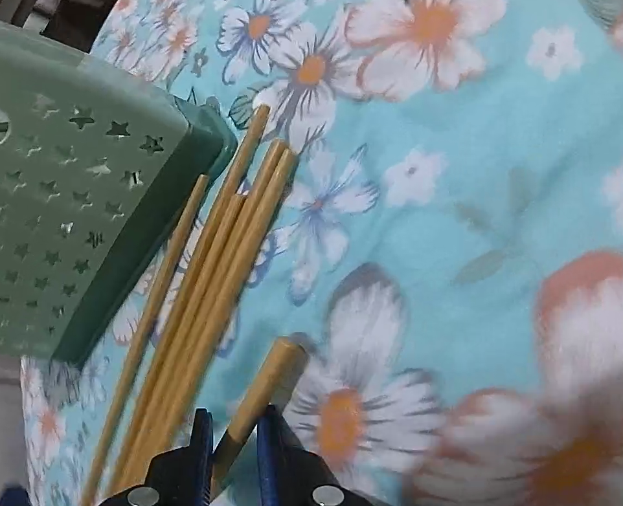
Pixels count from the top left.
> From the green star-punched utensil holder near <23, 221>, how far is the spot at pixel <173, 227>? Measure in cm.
7.0
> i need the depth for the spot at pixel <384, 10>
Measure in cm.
12.8
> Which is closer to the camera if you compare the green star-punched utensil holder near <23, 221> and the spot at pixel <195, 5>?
green star-punched utensil holder near <23, 221>
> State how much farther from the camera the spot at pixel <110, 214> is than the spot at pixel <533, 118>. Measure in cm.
7.7
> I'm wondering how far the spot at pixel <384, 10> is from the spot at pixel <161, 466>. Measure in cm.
16.5
